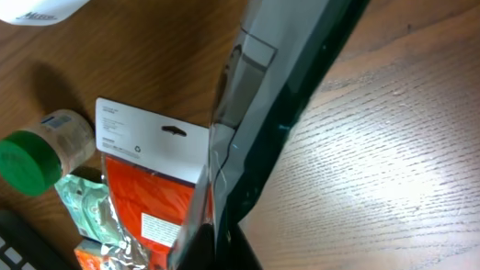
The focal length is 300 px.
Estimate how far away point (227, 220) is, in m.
0.081
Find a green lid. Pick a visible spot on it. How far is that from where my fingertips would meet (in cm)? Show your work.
Where the fingertips would meet: at (214, 248), depth ≈ 9.5 cm
Green lid: at (27, 162), depth ≈ 29.0 cm
Ahead = object depth - fingertip depth = 29.0 - 9.5 = 19.5 cm
Right of the fingertips ≈ -18.4 cm
Down from the fingertips ≈ -1.2 cm
Straight-line distance = sqrt(ahead^2 + right^2 + down^2) = sqrt(19.5^2 + (-18.4)^2 + (-1.2)^2) = 26.8 cm
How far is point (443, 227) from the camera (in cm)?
26.5
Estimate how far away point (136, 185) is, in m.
0.353
